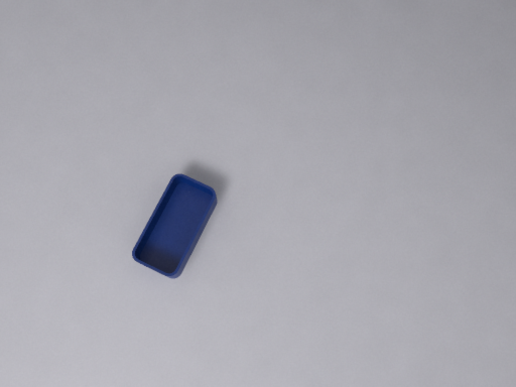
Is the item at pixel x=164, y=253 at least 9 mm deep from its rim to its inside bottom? Yes
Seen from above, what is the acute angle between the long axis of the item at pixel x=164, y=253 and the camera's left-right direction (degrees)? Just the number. 65
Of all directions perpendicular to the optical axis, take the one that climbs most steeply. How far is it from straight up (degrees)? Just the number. 75
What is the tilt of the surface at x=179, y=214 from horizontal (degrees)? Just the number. 0
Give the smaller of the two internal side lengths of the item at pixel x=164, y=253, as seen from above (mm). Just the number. 33
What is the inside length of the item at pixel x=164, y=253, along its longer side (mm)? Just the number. 70
